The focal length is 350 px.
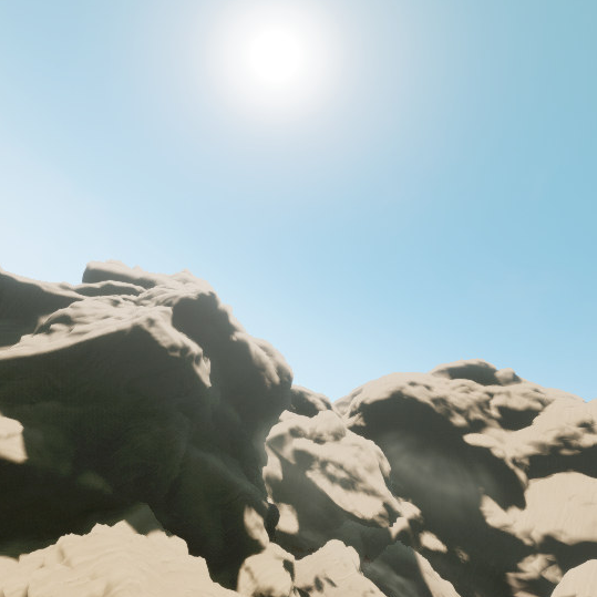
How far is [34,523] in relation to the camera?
3042 centimetres

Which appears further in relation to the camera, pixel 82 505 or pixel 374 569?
pixel 374 569

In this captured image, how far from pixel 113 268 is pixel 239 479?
158 feet

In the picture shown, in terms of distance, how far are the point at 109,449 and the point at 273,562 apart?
2317 centimetres

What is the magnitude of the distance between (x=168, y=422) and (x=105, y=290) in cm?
2817

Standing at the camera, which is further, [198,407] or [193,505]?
[198,407]

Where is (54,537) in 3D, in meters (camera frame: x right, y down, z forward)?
(-20.83, 20.53, 30.31)

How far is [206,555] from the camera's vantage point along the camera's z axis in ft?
133

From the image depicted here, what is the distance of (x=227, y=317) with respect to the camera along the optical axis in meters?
69.0

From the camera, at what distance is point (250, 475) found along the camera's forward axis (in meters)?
59.3

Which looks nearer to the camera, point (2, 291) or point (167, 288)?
point (2, 291)

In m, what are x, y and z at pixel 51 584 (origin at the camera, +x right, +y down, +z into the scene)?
(-15.50, 17.98, 22.24)

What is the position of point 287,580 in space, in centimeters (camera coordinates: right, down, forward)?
(-122, 3123, 3903)

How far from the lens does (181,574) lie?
29.7 meters

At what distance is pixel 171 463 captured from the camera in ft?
137

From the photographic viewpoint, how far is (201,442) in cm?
5316

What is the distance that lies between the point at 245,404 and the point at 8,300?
39.4 meters

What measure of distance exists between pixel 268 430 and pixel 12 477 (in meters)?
45.2

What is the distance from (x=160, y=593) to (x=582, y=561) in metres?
97.7

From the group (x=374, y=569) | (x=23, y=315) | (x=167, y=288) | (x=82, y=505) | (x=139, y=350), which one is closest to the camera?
(x=82, y=505)

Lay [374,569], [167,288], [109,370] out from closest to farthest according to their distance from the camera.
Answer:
1. [109,370]
2. [167,288]
3. [374,569]

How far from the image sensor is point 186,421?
47.1 metres

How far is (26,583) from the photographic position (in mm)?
22415
